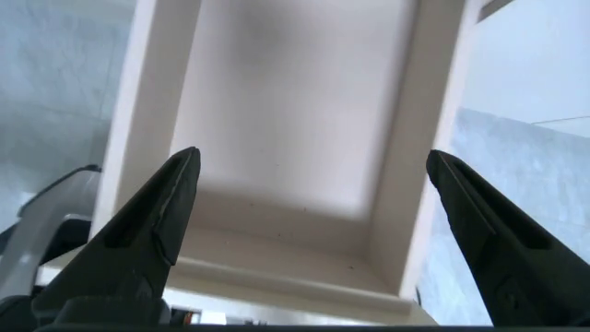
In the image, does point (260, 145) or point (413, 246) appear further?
point (260, 145)

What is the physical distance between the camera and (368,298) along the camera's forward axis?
336 millimetres

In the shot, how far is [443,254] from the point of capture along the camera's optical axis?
0.887 metres

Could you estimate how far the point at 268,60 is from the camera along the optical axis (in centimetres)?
45.4

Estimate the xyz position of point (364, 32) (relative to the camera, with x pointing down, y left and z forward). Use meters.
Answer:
(-0.201, -0.107, 0.460)

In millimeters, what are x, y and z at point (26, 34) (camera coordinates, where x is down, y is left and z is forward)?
(-332, 684, 766)

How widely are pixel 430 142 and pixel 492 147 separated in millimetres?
684

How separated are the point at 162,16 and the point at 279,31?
0.575 feet

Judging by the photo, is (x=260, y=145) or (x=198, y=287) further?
(x=260, y=145)

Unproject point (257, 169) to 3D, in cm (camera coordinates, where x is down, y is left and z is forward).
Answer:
(0.7, 5.6, 46.4)

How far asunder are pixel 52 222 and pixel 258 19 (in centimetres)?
56.1

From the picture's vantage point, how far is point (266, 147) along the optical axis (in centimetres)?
46.3

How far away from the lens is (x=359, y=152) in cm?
47.6

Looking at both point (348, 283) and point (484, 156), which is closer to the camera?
point (348, 283)

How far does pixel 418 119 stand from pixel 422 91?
3.7 centimetres

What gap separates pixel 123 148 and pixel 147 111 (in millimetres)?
57

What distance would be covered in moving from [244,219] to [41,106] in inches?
27.50

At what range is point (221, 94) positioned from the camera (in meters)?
0.450

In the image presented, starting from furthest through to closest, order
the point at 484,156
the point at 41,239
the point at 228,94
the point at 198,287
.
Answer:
the point at 484,156 → the point at 41,239 → the point at 228,94 → the point at 198,287

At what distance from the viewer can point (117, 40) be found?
778 mm

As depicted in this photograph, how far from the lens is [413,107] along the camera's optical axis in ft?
1.325

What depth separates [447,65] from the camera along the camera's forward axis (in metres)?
0.342

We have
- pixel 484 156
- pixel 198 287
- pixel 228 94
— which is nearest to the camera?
pixel 198 287
